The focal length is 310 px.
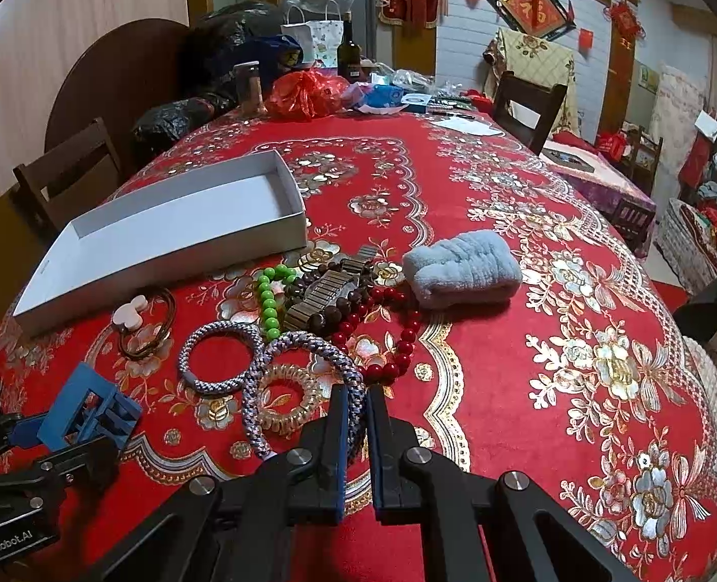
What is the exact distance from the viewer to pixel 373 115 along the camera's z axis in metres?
0.71

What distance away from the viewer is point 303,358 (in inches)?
7.41

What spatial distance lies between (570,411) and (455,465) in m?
0.14

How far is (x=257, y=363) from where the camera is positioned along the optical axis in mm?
125

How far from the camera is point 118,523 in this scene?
0.10m

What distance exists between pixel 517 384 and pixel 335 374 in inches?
4.46

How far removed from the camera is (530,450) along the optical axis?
0.14 m

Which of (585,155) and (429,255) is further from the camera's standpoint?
(585,155)

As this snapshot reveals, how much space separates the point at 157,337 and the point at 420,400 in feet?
0.62

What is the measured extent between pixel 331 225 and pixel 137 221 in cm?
27.9

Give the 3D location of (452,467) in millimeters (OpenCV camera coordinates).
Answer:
(25, 45, 69)

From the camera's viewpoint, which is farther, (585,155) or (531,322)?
(585,155)

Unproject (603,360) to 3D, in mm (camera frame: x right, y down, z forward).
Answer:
(184, 47, 178)

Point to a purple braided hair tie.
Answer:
(297,356)

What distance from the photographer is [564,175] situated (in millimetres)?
1429

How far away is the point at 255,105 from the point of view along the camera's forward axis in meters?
0.78

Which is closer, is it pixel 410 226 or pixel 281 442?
pixel 281 442

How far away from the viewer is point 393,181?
381 mm
